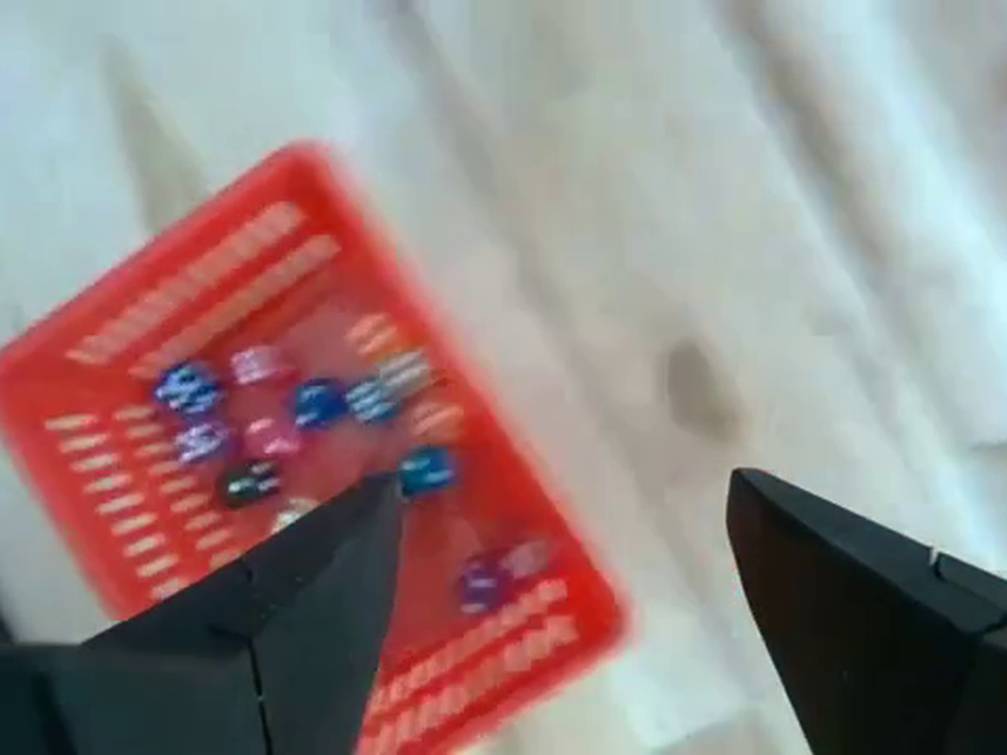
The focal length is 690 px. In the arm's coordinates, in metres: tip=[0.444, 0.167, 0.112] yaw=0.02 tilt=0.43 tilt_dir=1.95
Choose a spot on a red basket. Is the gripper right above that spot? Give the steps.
Red basket: at (271, 265)
Where the gripper would land: (600, 446)
Error right in the image: about -0.100 m
Error up in the image: about 0.058 m
Image right, in the arm's axes = (cos(yaw), sin(yaw)) = (cos(0.02), sin(0.02)) = (1.000, 0.020)
Image up, in the arm's axes = (-sin(yaw), cos(yaw)) = (-0.020, 1.000)
Move = error right * image right + error up * image up = -0.100 * (1.000, 0.020) + 0.058 * (-0.020, 1.000) = (-0.101, 0.056) m
Target = tip + move = (0.444, 0.167) + (-0.101, 0.056) = (0.343, 0.223) m
Length of the move = sqrt((-0.101)^2 + 0.056^2) = 0.115 m
Lined up (within 0.02 m)? 0.115 >= 0.02, so no
